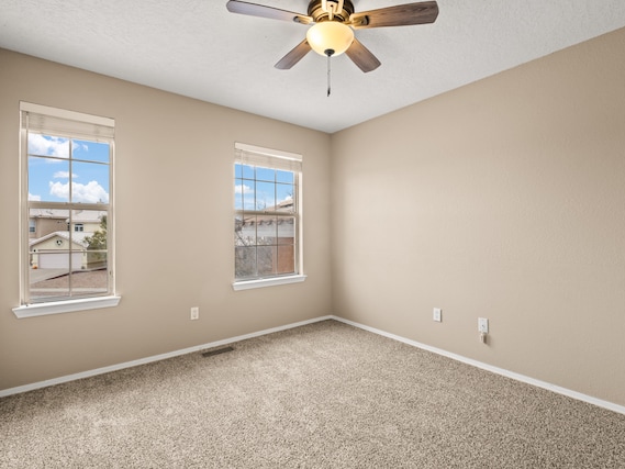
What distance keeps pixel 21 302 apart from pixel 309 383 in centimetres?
228

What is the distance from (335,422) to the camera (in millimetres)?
2097

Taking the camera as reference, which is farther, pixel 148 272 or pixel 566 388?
pixel 148 272

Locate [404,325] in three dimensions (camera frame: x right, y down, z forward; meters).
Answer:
(1.01, 1.00, 3.60)

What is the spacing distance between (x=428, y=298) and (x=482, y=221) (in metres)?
0.94

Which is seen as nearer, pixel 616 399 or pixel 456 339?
pixel 616 399

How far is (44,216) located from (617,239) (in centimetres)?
421

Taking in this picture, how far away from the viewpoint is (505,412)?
222 cm

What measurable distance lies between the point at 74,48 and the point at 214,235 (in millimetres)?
1881

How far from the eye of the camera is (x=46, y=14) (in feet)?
6.64

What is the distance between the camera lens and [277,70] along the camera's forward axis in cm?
275

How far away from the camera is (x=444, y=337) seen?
10.6 feet

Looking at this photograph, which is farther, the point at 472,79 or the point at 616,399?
the point at 472,79

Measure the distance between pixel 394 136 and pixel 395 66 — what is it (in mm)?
1055

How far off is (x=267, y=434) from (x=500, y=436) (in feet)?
4.53

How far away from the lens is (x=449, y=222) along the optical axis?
3199 mm

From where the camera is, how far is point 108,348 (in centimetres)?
280

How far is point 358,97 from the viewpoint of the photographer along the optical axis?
10.8 ft

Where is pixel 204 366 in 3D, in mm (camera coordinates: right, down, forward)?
(-968, 1182, 2931)

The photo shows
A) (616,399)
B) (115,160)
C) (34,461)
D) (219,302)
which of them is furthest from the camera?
(219,302)

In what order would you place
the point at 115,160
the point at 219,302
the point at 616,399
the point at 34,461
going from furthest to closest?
the point at 219,302, the point at 115,160, the point at 616,399, the point at 34,461

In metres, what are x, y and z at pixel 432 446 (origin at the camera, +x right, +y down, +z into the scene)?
(0.68, 1.20, 1.87)

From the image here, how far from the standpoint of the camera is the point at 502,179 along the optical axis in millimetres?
2814
